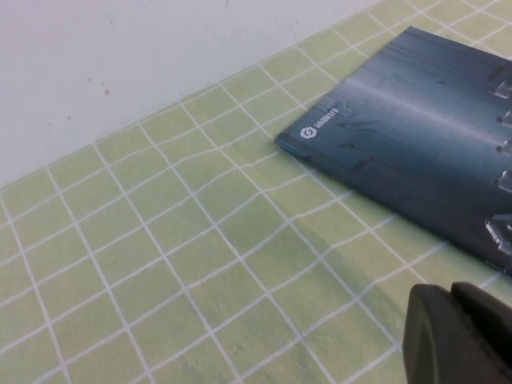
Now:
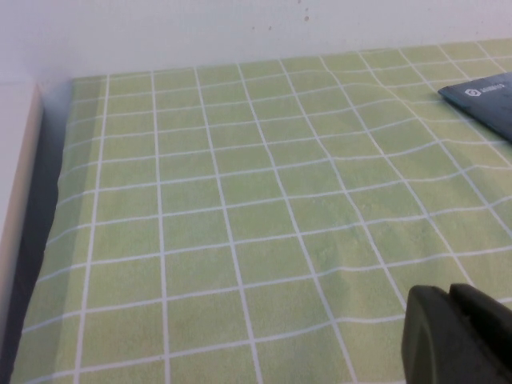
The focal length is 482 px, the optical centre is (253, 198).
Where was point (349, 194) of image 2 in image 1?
[216, 335]
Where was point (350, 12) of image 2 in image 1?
[155, 66]
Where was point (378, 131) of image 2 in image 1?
[227, 222]
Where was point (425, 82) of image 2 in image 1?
[259, 127]
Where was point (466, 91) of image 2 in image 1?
[302, 133]
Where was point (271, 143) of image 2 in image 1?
[115, 285]
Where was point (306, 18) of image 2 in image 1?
[108, 91]
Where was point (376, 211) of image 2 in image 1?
[248, 353]
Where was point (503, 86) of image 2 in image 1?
[336, 110]
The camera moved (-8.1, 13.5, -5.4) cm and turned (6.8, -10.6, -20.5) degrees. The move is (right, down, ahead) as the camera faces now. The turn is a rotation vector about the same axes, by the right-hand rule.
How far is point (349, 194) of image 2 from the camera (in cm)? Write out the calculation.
In image 1: (216, 335)
Lens distortion: small
Without the rotation = (216, 335) rotated by (-6.8, 10.6, 20.5) degrees = (246, 390)
Disparity in y = 390 − 194 = 196 px
Pixels from centre = 390 − 198 = 192 px
Depth = (focal length × move down − pixels from centre × move ahead) / disparity = (482 × 13.5 − 192 × (-5.4)) / 196 = (6507 − (-1036.8)) / 196 = 7543.8 / 196 = 38.5 cm
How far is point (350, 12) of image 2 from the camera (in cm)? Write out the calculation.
In image 1: (155, 66)
Lens distortion: small
Without the rotation = (155, 66) rotated by (-6.8, 10.6, 20.5) degrees = (285, 117)
Disparity in y = 117 − 12 = 105 px
Pixels from centre = 117 − 198 = -81 px
Depth = (focal length × move down − pixels from centre × move ahead) / disparity = (482 × 13.5 − (-81) × (-5.4)) / 105 = (6507 − 437.4) / 105 = 6069.6 / 105 = 57.8 cm
